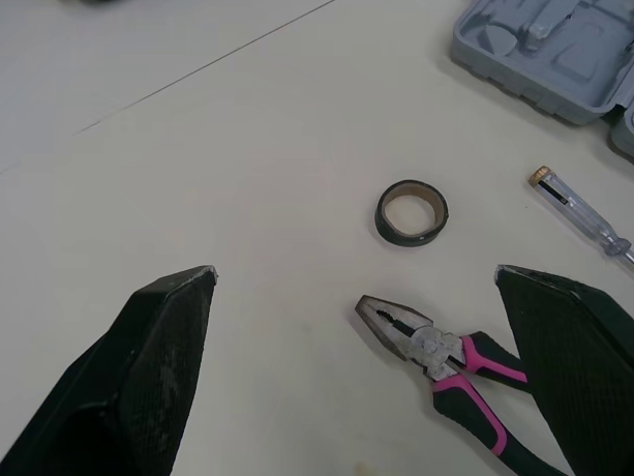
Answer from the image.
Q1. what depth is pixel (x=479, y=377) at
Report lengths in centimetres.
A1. 21.9cm

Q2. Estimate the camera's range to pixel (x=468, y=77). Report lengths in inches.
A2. 12.0in

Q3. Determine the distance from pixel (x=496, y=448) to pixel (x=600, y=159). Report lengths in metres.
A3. 0.208m

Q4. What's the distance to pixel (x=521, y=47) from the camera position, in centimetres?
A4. 29.4cm

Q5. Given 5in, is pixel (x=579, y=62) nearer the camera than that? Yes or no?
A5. no

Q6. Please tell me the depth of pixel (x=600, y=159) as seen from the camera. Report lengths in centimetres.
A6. 27.5cm

